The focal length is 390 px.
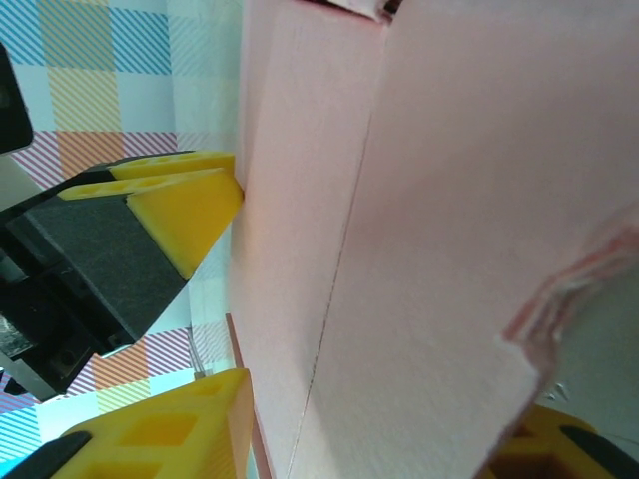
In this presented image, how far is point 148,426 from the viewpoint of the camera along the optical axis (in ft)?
0.233

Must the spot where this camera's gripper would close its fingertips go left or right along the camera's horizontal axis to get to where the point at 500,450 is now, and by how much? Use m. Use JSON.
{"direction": "right", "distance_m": 0.026}

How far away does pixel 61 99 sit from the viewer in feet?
1.831

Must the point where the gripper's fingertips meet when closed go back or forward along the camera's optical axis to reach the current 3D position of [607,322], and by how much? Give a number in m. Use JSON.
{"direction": "back", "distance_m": 0.017}

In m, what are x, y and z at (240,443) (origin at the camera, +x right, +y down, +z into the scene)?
(-0.016, 0.042, 0.081)

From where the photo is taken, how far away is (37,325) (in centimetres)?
13.8

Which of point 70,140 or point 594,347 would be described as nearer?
point 594,347

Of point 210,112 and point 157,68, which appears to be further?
point 157,68

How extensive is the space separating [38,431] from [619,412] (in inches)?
31.29

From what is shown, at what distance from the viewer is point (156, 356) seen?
0.715 metres

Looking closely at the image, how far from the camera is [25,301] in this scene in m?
0.138

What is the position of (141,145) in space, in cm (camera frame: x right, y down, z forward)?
(-27.5, -15.2, 61.8)

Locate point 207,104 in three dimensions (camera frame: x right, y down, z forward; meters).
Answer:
(-0.104, -0.132, 0.376)

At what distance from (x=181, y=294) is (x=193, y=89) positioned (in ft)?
1.302

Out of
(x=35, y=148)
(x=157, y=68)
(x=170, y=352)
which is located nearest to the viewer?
(x=35, y=148)

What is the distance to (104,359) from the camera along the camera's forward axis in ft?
2.210

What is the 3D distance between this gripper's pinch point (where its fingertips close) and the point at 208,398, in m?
0.028

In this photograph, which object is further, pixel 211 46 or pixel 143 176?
pixel 211 46

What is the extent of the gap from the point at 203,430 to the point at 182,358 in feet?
2.427

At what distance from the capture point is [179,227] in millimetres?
137

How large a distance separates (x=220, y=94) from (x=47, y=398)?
0.852ft

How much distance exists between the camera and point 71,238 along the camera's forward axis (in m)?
0.132

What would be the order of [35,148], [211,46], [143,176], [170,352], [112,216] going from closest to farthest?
[112,216] → [143,176] → [211,46] → [35,148] → [170,352]

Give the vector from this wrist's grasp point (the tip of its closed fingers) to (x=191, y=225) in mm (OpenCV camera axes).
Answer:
(-46, -41, 48)

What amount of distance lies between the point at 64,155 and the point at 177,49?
0.789 feet

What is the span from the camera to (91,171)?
0.577 feet

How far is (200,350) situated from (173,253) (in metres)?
0.505
